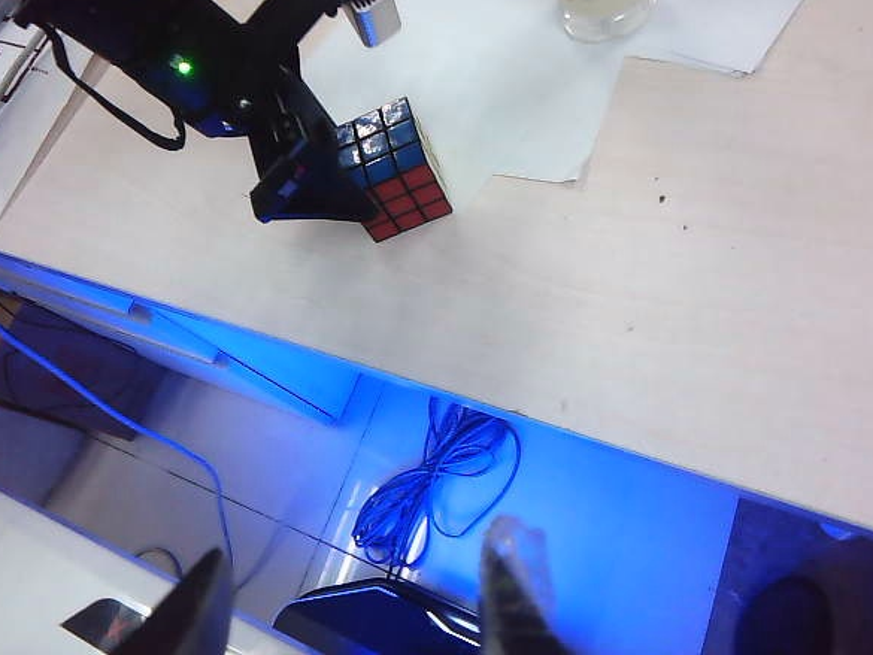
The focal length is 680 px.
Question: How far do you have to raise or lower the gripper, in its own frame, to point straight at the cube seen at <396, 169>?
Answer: down by 6.7 centimeters

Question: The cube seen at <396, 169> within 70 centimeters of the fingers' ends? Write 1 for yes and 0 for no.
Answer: 1

